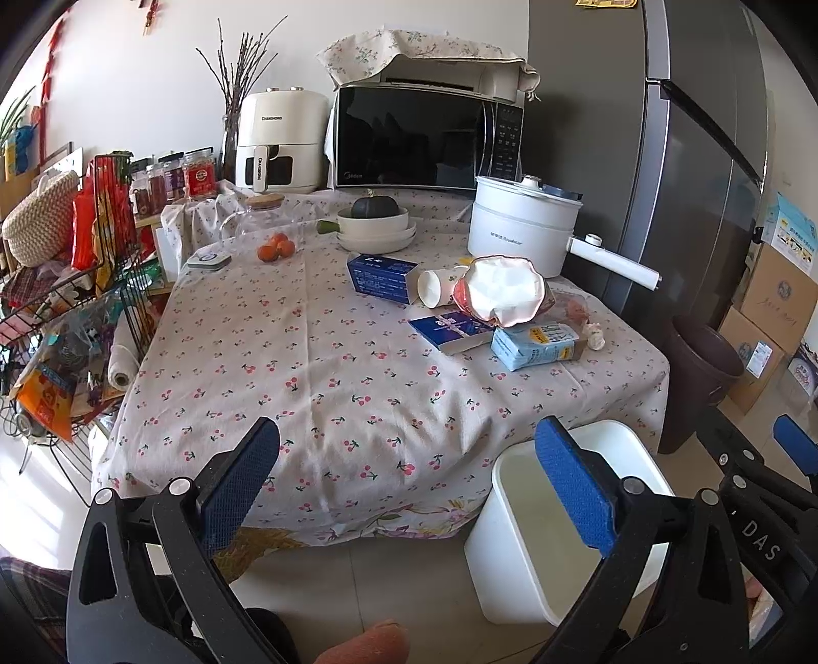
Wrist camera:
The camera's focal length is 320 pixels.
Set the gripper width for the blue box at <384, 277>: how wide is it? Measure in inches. Around 2.4 in
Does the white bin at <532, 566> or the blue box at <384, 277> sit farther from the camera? The blue box
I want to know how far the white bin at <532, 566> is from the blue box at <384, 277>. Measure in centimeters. Around 39.1 cm
